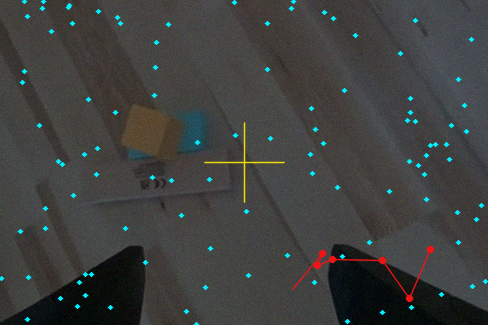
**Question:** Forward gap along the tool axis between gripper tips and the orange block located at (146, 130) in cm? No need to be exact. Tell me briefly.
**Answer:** Close to 17 cm.

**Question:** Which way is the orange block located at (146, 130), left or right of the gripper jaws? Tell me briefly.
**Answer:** My answer: left.

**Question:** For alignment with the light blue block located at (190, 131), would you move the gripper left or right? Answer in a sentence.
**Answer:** I'd say left.

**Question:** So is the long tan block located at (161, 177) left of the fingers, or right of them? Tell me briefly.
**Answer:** Left, I think.

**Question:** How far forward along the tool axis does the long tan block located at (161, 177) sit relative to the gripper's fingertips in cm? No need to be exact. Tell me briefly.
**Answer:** The long tan block located at (161, 177): 19 cm.

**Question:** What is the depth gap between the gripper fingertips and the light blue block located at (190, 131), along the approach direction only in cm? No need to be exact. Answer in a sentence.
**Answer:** I'd say 20 cm.

